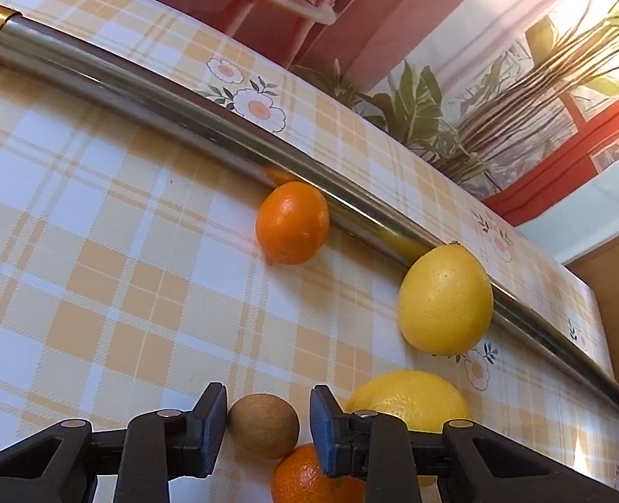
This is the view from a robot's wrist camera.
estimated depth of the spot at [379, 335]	24 centimeters
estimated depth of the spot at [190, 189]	21 centimeters
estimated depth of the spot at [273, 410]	15 centimeters
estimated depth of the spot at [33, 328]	13 centimeters
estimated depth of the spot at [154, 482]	7 centimeters
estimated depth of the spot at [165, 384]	16 centimeters
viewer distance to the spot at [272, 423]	15 centimeters
